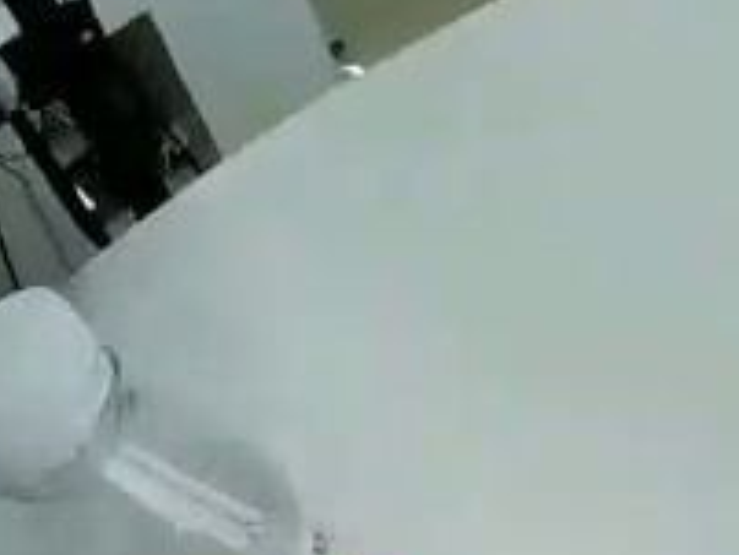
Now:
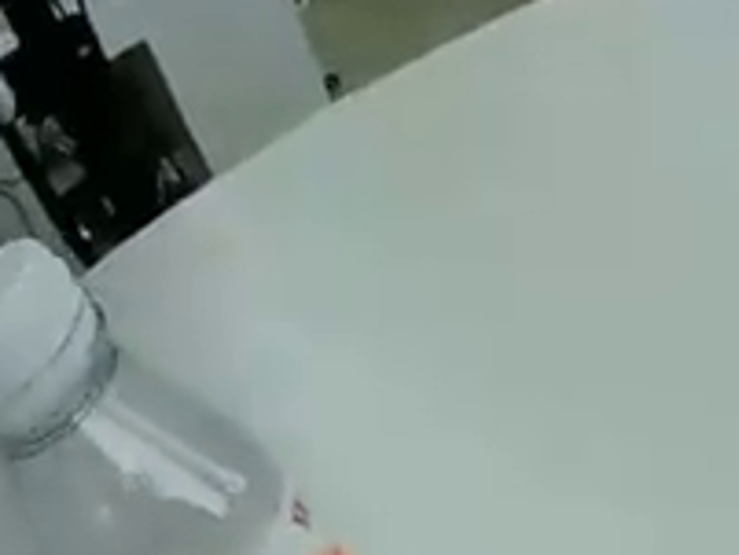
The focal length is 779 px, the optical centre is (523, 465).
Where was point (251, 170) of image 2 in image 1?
[258, 154]
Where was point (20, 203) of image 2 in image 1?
[23, 177]
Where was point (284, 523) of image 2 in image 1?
[305, 554]
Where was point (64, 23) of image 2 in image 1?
[65, 9]
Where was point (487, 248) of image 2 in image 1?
[497, 237]
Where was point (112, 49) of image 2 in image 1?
[113, 26]
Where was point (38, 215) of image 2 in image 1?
[42, 186]
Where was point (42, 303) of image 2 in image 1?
[61, 362]
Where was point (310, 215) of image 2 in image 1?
[318, 201]
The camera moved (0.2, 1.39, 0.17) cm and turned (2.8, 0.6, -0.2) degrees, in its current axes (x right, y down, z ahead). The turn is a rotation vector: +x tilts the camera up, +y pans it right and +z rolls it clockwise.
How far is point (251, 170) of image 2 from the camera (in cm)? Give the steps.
Match in image 1: (258, 154)
Lens distortion: too large to triangulate
Depth ≈ 50.2 cm
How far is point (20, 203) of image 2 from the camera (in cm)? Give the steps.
Match in image 1: (23, 177)
Lens distortion: too large to triangulate
Depth ≈ 142.0 cm
